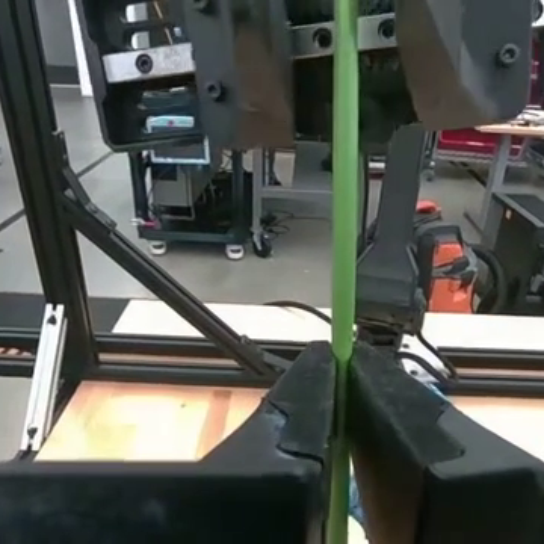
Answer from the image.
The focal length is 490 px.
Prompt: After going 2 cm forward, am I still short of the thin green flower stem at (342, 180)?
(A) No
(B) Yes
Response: A

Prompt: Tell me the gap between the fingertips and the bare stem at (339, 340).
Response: 0.4 cm

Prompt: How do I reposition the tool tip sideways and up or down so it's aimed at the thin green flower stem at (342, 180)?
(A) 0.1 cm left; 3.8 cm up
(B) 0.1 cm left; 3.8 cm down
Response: A

